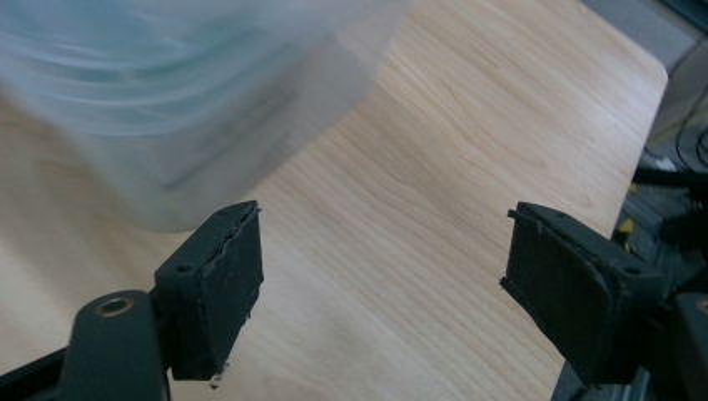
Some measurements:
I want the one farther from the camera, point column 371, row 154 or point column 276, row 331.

point column 371, row 154

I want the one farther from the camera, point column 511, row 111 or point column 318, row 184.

point column 511, row 111

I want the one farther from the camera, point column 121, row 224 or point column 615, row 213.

point column 615, row 213

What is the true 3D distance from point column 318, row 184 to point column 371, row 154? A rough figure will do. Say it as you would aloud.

forty-one millimetres

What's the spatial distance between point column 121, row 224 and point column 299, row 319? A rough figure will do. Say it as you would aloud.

ninety-four millimetres

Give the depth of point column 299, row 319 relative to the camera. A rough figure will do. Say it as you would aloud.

one hundred seventy millimetres

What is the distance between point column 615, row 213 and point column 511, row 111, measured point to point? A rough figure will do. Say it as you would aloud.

one hundred five millimetres

